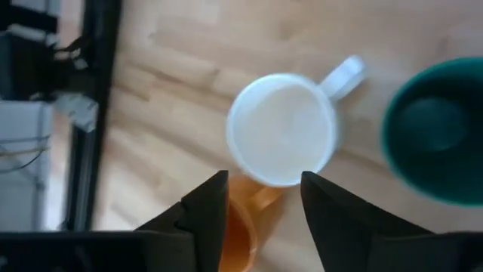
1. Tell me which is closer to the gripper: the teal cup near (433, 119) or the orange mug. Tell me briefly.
It would be the orange mug.
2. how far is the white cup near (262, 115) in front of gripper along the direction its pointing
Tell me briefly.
11.1 cm or so.
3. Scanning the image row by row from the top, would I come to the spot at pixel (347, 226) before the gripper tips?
No.
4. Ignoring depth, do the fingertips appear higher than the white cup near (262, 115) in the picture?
No.
